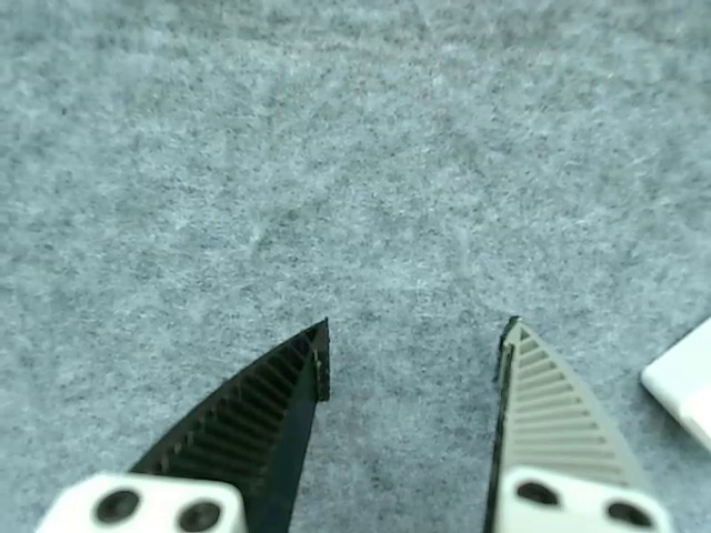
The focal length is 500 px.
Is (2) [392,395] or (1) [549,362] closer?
(1) [549,362]

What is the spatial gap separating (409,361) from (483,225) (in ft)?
0.140

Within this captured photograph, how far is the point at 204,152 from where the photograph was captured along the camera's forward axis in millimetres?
123

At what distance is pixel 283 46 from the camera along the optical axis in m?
0.116

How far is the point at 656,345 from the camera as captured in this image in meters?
0.138

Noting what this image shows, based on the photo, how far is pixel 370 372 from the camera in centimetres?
14.1

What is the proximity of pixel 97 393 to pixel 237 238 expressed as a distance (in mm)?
62

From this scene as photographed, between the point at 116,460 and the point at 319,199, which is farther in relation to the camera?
the point at 116,460

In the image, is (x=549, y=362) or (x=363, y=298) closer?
(x=549, y=362)

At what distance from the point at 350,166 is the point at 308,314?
0.136 feet

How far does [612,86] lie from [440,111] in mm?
40

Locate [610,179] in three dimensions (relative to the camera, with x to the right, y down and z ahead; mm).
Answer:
(63, -21, 125)

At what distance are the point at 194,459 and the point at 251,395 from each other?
0.061 ft

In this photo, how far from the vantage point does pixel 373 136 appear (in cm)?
12.2

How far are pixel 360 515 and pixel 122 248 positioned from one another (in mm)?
106

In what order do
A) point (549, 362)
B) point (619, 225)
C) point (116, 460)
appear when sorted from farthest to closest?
point (116, 460) > point (619, 225) > point (549, 362)

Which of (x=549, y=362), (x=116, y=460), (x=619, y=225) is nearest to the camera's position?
(x=549, y=362)

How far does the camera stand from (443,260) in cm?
13.1

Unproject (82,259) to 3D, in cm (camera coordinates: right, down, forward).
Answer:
(-7.1, -0.2, 13.1)

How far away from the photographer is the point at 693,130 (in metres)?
0.121

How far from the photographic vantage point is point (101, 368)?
0.140 metres

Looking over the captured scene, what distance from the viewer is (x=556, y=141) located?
0.400 ft

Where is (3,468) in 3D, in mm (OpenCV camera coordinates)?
(-106, 61, 151)
